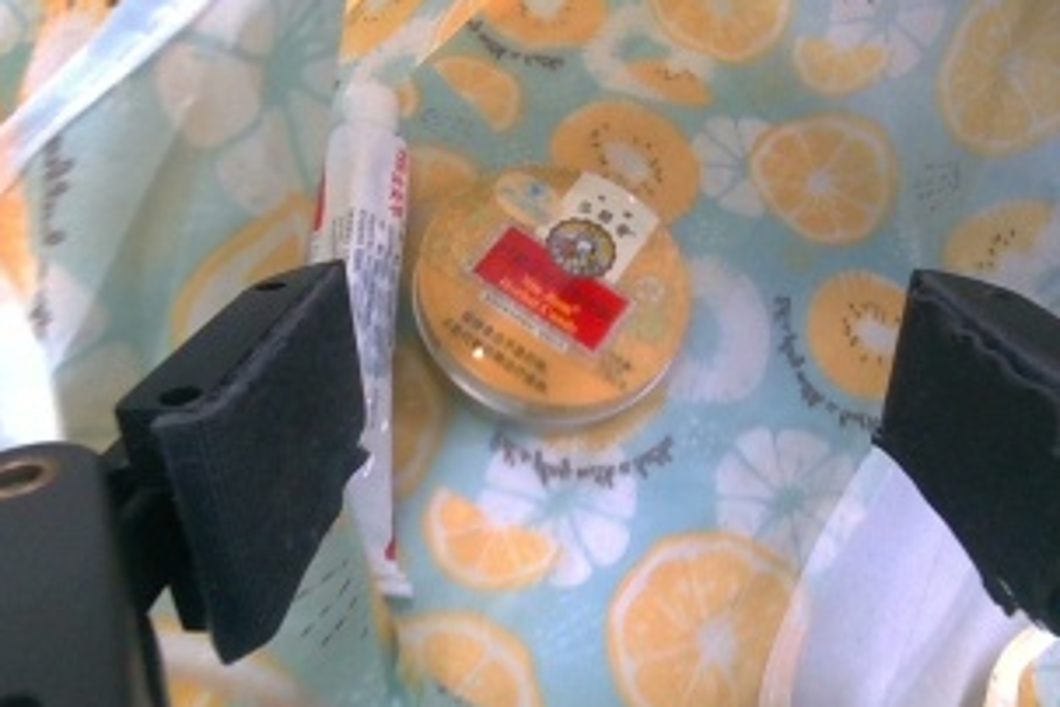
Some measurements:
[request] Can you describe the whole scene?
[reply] Two black gripper jaws reach over a pale blue fabric or bag surface printed with fruit slices and flowers. Between them lie a container with a red label and a slim white tube with red lettering. Some translucent white material shows around the edges.
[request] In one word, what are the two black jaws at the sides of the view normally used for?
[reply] Gripping
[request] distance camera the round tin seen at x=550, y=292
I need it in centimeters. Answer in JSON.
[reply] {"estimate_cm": 19.0}
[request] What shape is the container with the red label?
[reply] It is round, like a shallow disc.
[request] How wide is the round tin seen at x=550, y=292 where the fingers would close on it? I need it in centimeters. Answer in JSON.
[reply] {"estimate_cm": 7.0}
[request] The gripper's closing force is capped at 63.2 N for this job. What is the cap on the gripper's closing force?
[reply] The closing force is capped at 63.2 N.
